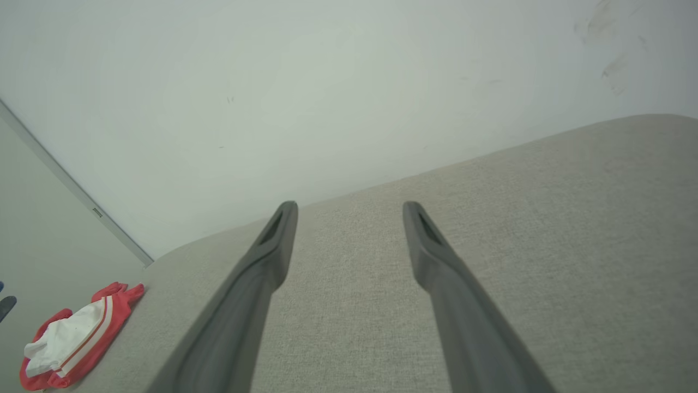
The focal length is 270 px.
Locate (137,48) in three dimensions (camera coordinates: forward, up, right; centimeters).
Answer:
(60.2, 33.7, -49.4)

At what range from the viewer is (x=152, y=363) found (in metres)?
0.33

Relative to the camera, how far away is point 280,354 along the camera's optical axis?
0.862ft

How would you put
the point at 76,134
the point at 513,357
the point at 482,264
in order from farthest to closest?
the point at 76,134, the point at 482,264, the point at 513,357

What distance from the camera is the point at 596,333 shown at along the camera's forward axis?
0.578 ft

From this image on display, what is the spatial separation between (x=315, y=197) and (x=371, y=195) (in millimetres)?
297

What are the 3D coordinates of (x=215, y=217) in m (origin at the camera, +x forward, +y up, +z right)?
(0.840, -0.079, -0.419)

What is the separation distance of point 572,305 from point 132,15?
0.89 metres

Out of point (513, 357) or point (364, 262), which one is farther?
point (364, 262)

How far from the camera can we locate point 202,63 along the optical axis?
0.60 meters

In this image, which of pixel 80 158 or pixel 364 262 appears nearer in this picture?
pixel 364 262

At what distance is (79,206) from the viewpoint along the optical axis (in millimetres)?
853

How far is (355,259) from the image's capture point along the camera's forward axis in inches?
13.08

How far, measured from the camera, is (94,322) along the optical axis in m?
0.42

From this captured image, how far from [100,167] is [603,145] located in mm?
1221

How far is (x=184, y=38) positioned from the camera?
57.5cm

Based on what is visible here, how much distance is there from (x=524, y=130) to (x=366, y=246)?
1.492 feet

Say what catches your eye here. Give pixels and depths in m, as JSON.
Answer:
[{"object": "jersey", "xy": [77, 339], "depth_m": 0.393}]
